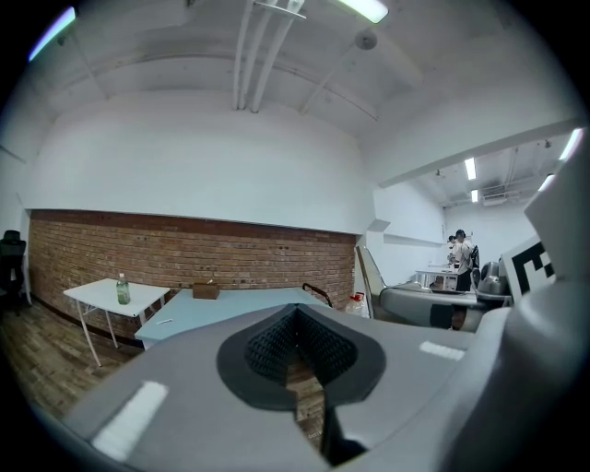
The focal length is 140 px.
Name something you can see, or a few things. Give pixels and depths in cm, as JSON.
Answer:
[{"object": "table", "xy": [231, 310], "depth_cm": 83.7}]

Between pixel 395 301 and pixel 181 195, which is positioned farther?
pixel 181 195

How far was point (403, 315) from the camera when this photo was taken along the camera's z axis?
0.10m

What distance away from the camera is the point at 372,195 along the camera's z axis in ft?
5.45

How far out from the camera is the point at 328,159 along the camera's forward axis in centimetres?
166.1

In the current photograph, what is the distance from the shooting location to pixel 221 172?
114.5 cm

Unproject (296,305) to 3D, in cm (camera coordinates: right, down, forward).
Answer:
(0.1, 5.3, 9.9)

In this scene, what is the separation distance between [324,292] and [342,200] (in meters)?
1.16

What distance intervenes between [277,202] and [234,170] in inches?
20.42

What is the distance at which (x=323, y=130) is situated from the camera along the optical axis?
168.1 centimetres

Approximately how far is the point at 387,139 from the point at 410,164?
0.56 meters

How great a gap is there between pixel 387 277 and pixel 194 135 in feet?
11.14

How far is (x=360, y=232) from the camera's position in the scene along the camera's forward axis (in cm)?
178.5

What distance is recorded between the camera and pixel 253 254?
4.449 feet

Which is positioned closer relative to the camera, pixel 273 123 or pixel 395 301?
pixel 395 301

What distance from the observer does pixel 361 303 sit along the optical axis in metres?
1.34

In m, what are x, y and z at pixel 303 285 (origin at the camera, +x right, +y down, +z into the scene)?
(0.100, 0.538, 1.446)

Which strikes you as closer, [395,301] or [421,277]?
[395,301]
